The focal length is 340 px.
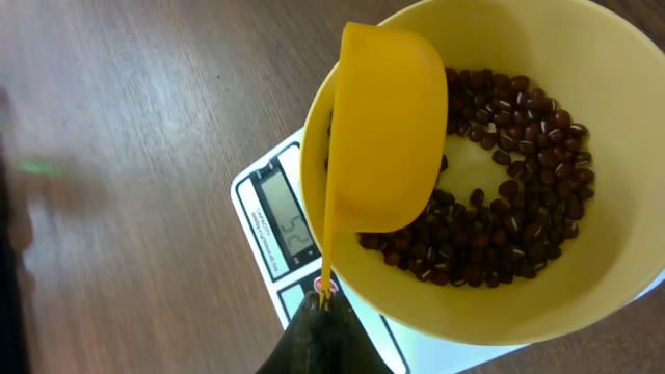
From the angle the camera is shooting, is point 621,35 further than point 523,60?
No

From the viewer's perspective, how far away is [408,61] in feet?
0.313

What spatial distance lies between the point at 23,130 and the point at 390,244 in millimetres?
397

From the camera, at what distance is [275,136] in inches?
9.27

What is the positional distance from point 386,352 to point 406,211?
0.104m

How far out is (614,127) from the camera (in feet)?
0.398

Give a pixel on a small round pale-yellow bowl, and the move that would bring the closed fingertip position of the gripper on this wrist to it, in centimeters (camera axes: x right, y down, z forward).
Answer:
[623, 156], offset (10.5, -4.6, 2.5)

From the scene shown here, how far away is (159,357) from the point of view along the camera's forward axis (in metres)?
0.244

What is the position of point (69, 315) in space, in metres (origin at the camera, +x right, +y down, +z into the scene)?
(-0.220, 0.109, 0.282)

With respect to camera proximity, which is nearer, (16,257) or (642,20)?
(642,20)

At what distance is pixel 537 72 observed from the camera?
0.445ft

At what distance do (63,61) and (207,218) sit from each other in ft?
0.799

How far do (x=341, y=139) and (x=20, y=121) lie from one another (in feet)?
1.345

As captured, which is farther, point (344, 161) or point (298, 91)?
point (298, 91)

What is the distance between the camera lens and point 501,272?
0.133 metres

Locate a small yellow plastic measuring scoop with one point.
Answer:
(390, 124)

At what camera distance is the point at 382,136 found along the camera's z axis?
0.094 meters

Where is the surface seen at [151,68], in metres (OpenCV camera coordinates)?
(-0.153, -0.102, 0.287)

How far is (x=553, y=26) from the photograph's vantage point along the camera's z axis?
0.117 m
